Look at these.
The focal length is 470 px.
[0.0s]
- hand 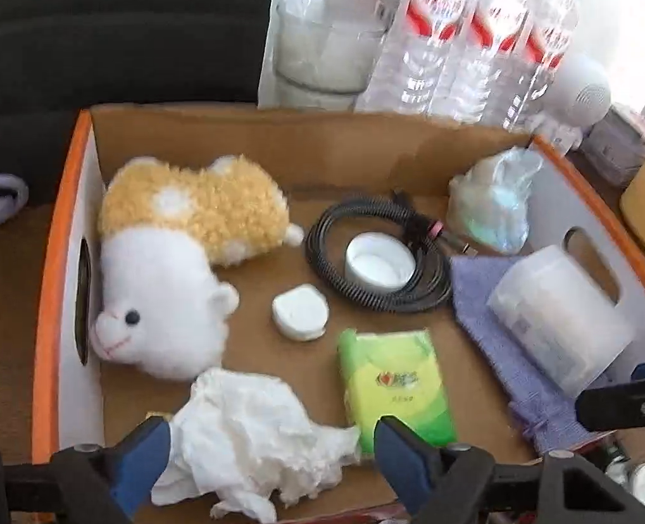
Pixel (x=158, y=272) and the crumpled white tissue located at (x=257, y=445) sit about 9 centimeters from each other.
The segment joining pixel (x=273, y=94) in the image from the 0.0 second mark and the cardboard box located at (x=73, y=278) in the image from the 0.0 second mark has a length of 25 centimeters.
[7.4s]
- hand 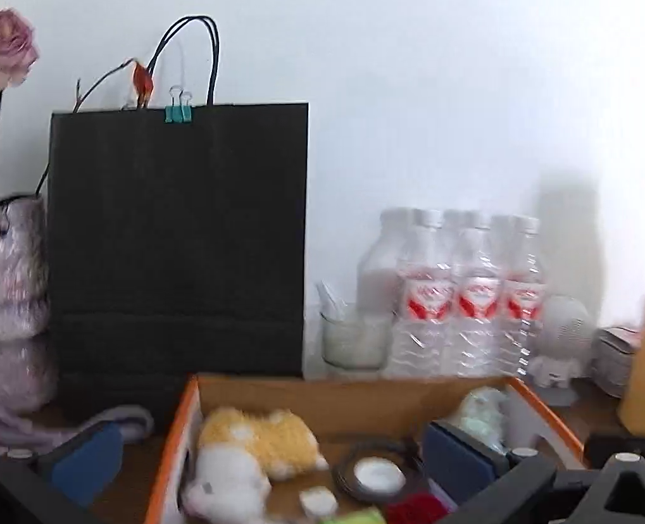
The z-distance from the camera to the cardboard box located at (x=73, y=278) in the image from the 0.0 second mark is 18 centimeters.
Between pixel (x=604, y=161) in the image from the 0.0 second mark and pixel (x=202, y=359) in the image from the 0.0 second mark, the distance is 53 centimeters.
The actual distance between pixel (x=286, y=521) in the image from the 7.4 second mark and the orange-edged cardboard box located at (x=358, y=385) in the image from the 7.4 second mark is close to 16 centimeters.
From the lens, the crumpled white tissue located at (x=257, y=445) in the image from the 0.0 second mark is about 17 centimeters away.
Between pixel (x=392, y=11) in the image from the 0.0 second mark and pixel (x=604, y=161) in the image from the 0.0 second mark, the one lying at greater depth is pixel (x=604, y=161) in the image from the 0.0 second mark.
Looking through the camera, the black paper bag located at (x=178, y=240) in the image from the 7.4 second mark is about 43 centimeters away.
